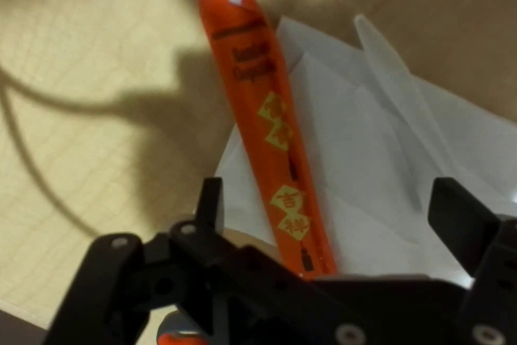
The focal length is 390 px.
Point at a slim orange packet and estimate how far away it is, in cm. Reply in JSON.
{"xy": [242, 37], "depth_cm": 14.2}
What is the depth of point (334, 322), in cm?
7.2
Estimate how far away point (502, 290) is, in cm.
8.4
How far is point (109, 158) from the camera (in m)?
0.183
